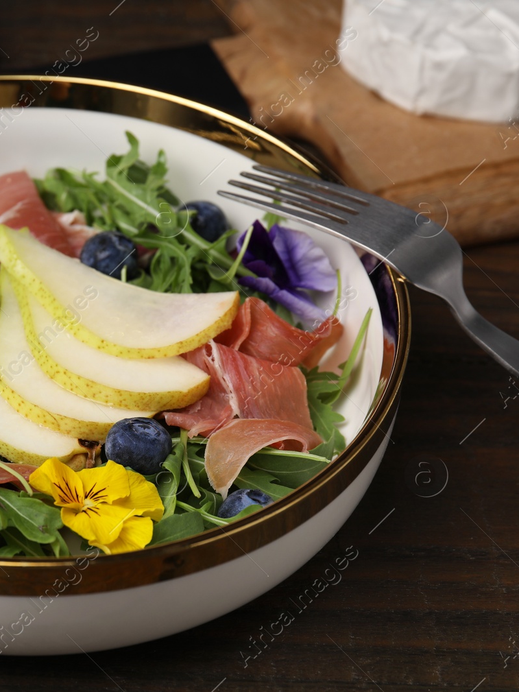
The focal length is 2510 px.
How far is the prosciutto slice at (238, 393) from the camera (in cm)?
80.6
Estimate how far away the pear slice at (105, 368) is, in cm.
80.8
